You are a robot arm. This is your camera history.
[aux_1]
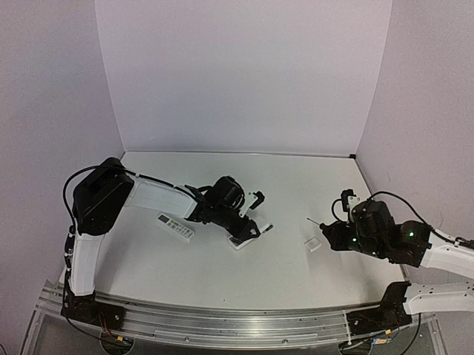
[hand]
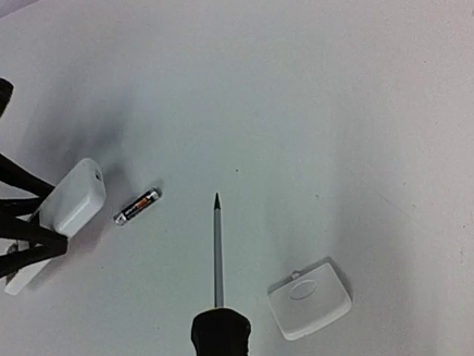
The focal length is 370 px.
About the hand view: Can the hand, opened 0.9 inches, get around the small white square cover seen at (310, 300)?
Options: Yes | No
No
